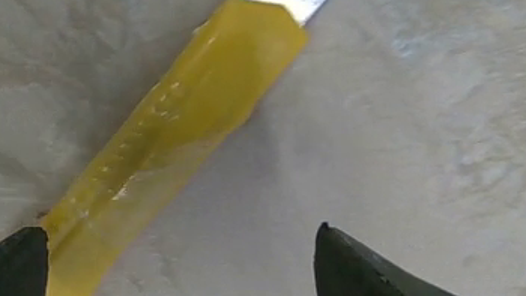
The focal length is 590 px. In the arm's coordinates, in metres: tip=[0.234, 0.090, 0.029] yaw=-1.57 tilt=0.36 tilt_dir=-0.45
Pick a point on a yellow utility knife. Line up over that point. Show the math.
Yellow utility knife: at (238, 53)
Where the gripper would land: (166, 186)
Offset right in the image ~ 0.015 m
Offset up in the image ~ 0.045 m
Image right, in the arm's axes = (cos(yaw), sin(yaw)) = (cos(-1.57), sin(-1.57)) = (0.001, -1.000)
Image up, in the arm's axes = (-sin(yaw), cos(yaw)) = (1.000, 0.001)
Move = offset right * image right + offset up * image up = 0.015 * (0.001, -1.000) + 0.045 * (1.000, 0.001) = (0.045, -0.015) m
Goal = tip + move = (0.234, 0.090) + (0.045, -0.015) = (0.279, 0.075) m
Distance to move = sqrt(0.045**2 + (-0.015)**2) = 0.047 m
Already lined up (within 0.02 m)? 0.047 >= 0.02, so no
